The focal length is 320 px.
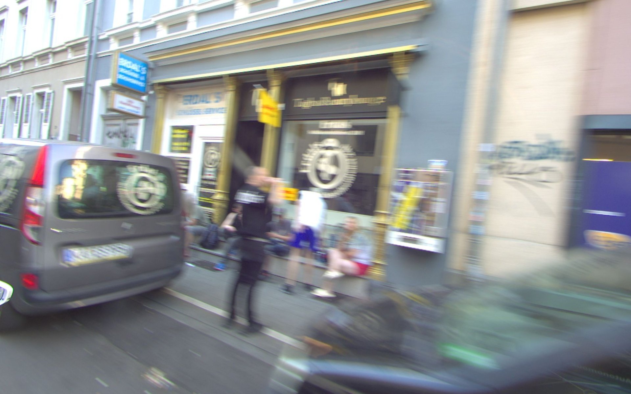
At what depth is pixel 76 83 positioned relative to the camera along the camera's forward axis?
10084 mm

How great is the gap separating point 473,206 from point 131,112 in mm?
7551

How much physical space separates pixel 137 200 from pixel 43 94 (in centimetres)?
1184

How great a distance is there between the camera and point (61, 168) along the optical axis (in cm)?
285

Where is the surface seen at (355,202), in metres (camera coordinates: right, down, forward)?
(1.15, -0.10, 9.67)

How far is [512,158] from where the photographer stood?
4.05 m

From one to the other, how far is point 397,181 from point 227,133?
3753 mm

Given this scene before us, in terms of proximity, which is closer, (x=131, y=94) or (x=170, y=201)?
(x=170, y=201)

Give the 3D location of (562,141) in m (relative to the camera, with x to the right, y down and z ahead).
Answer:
(2.87, -0.72, 3.79)

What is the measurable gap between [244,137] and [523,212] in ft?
17.2

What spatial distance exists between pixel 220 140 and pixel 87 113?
5.29 m

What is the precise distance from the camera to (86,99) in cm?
937

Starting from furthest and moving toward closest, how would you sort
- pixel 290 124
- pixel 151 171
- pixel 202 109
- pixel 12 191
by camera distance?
pixel 202 109, pixel 290 124, pixel 151 171, pixel 12 191

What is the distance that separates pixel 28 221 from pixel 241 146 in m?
4.40

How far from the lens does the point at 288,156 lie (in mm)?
6435

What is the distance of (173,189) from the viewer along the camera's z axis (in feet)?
12.3

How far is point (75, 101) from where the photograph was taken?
422 inches

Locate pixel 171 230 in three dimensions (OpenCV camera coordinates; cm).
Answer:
(-170, 28, 380)

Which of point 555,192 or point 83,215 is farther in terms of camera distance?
point 555,192

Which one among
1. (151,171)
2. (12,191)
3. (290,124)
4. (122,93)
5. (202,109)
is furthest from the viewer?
(122,93)

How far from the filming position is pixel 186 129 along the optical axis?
29.3ft

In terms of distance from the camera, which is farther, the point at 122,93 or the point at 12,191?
the point at 122,93

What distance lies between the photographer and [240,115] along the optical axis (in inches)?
263
